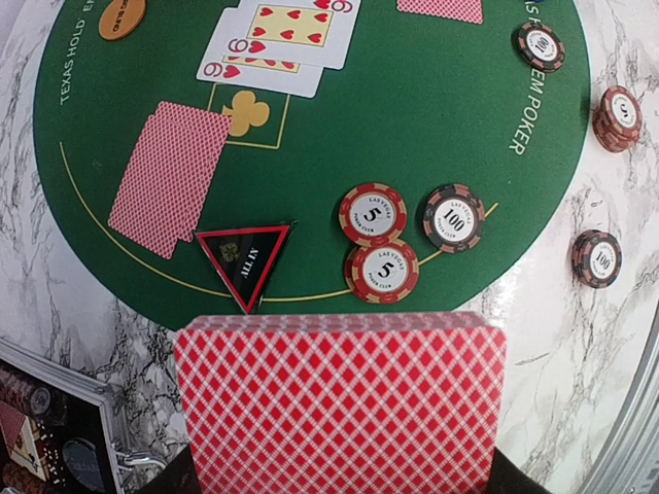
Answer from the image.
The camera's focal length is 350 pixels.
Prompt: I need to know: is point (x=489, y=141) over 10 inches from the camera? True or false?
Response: false

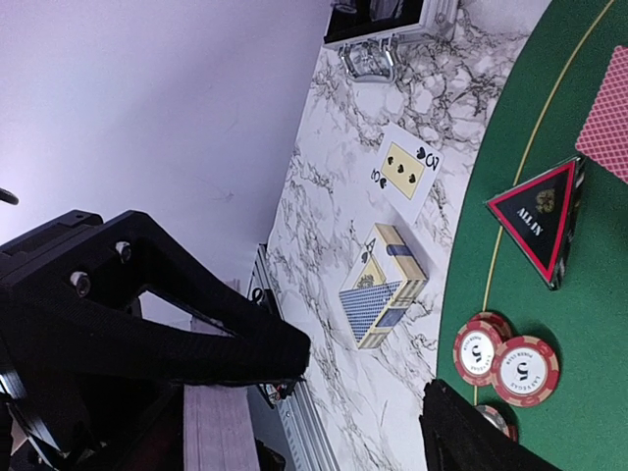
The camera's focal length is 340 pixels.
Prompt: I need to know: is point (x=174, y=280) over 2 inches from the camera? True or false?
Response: true

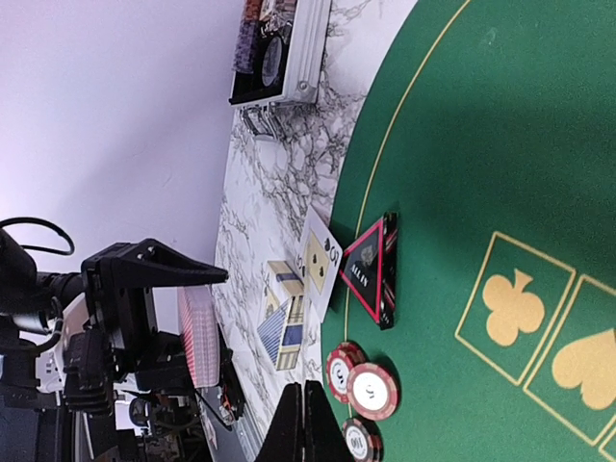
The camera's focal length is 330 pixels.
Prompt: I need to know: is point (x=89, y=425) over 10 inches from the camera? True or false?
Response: true

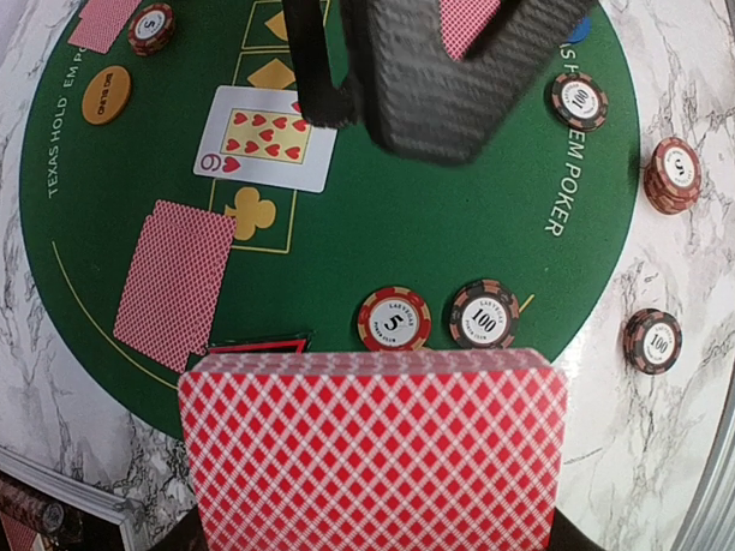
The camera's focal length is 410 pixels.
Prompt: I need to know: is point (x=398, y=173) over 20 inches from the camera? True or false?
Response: false

